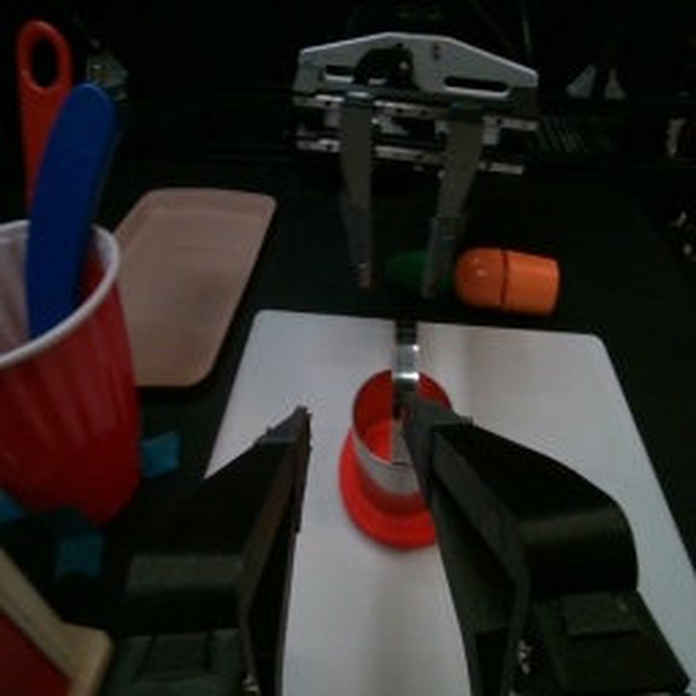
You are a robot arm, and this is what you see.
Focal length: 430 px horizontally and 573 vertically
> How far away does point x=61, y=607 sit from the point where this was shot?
Depth: 21.1cm.
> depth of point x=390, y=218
Estimated at 42.6cm.
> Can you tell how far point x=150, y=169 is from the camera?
That's 50.9cm.
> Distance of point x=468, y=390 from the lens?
Close to 28.6cm.
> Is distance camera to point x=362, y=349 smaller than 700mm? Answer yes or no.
yes
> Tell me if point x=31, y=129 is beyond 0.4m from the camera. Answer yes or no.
no
